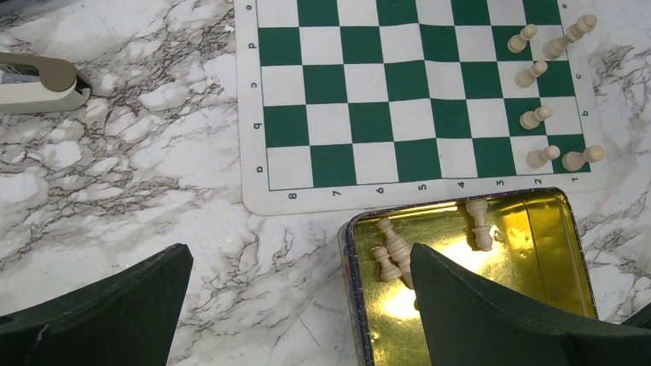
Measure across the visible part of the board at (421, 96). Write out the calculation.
Real size ≈ 33.4 cm
Edge pixels: (239, 106), (592, 87)
Apparent size = √((592 - 239)² + (106 - 87)²) = 354 px
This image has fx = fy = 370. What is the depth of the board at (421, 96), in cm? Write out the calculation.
Distance = focal length × real size / apparent size = 370 × 33.4 / 354 = 34.9 cm
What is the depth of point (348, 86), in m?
0.33
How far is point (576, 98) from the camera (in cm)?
34.9
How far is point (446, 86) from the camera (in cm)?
33.6
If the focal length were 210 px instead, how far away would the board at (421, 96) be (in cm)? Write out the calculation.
Distance = focal length × real size / apparent size = 210 × 33.4 / 354 = 19.8 cm
